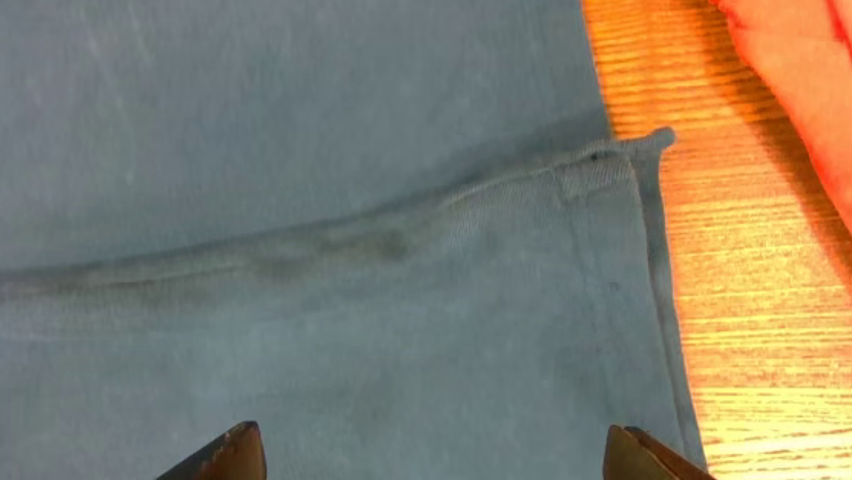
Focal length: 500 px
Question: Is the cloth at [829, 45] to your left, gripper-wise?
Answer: No

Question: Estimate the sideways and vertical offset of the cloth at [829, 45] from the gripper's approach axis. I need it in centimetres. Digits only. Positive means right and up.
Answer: [12.6, 7.0]

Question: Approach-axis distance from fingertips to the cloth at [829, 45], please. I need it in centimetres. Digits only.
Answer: 10.7

